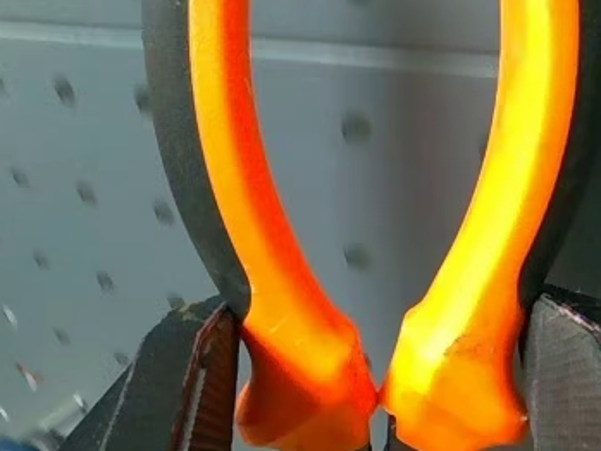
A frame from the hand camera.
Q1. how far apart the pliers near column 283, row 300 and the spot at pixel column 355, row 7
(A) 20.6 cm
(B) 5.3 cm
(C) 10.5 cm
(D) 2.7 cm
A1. (B) 5.3 cm

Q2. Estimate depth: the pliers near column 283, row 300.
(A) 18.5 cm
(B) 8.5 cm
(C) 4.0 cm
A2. (B) 8.5 cm

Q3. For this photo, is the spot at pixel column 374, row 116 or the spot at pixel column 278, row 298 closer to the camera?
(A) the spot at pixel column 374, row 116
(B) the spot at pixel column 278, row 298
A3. (B) the spot at pixel column 278, row 298

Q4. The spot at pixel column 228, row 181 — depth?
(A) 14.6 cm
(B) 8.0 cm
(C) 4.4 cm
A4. (B) 8.0 cm

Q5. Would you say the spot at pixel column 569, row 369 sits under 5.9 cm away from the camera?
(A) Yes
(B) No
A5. (B) No

